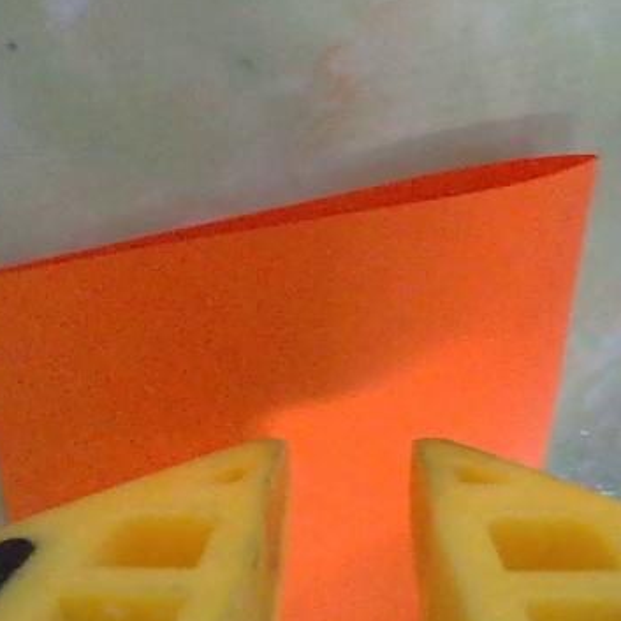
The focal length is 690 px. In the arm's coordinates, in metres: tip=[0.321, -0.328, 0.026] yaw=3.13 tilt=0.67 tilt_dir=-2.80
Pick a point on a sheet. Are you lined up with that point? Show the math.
Sheet: pixel (306, 321)
Going straight down, the gripper lands at: (309, 397)
Offset right in the image ~ 0.000 m
Offset up in the image ~ 0.013 m
Image right, in the arm's axes = (cos(yaw), sin(yaw)) = (cos(3.13), sin(3.13)) = (-1.000, 0.012)
Image up, in the arm's axes = (-sin(yaw), cos(yaw)) = (-0.012, -1.000)
Move = offset right * image right + offset up * image up = 0.000 * (-1.000, 0.012) + 0.013 * (-0.012, -1.000) = (0.000, -0.013) m
Target = tip + move = (0.321, -0.328) + (0.000, -0.013) = (0.321, -0.341) m
Distance to move = sqrt(0.000**2 + (-0.013)**2) = 0.013 m
Lined up (within 0.02 m)? 0.013 < 0.02, so yes
